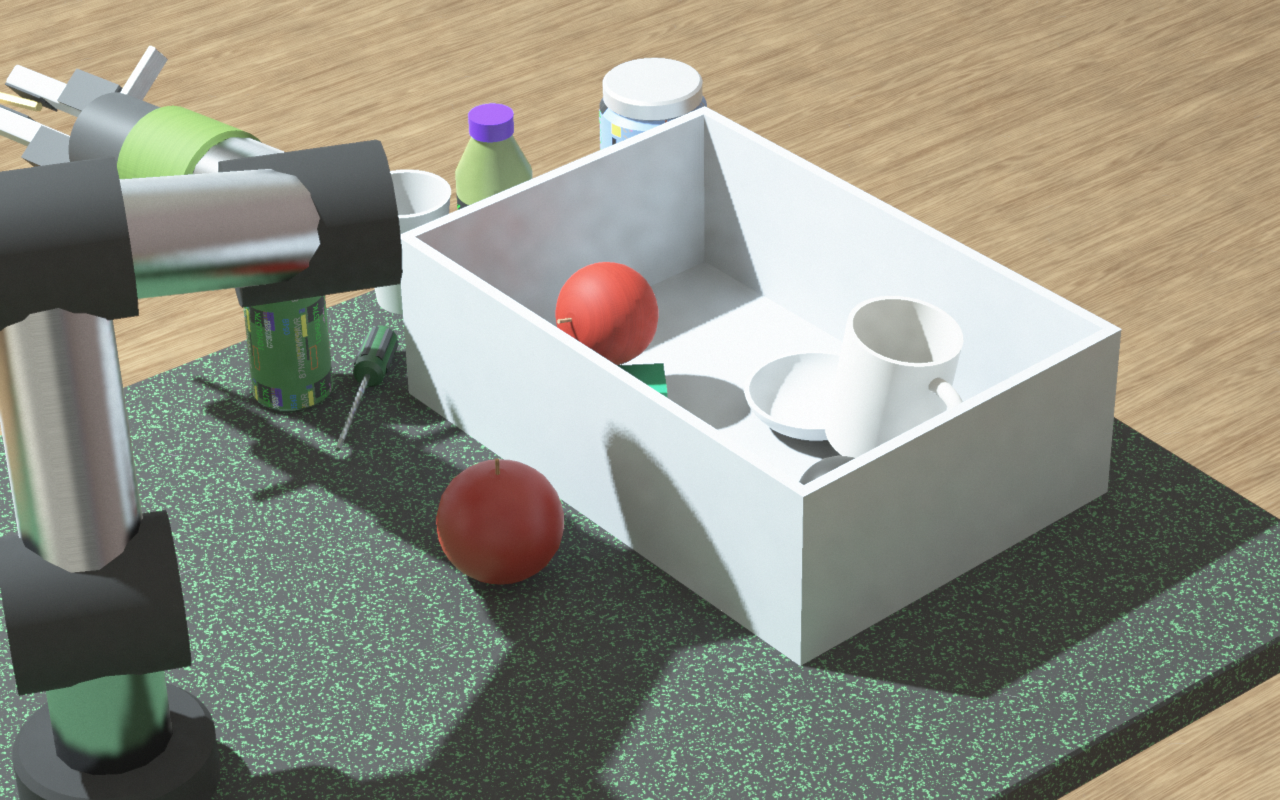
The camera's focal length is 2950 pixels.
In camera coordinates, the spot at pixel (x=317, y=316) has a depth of 190 centimeters.
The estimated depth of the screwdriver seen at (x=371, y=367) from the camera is 194 centimeters.
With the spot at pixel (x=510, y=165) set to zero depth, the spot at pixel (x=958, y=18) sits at 229 centimeters.
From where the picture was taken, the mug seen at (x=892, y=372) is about 178 centimeters away.
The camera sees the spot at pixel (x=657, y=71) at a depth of 205 centimeters.
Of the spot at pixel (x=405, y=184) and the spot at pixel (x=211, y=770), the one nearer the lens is the spot at pixel (x=211, y=770).
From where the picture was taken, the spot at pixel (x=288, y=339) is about 189 centimeters away.
